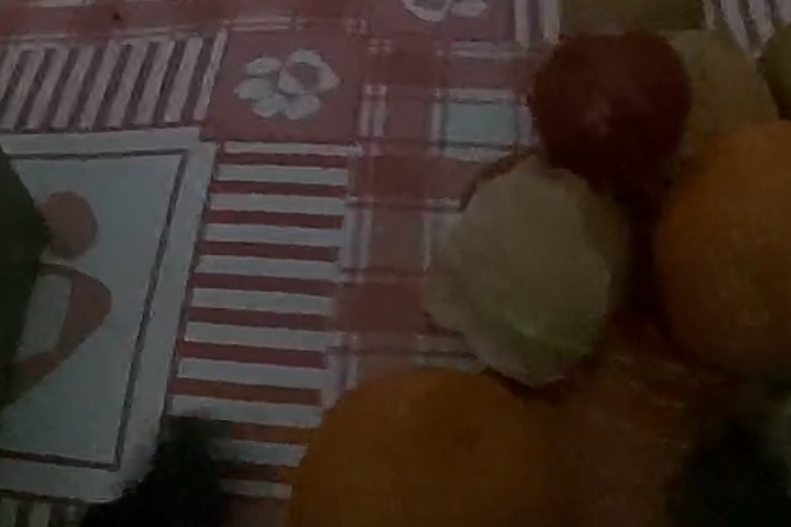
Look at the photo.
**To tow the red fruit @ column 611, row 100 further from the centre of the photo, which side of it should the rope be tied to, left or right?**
right

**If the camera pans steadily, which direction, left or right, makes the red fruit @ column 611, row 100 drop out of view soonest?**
left

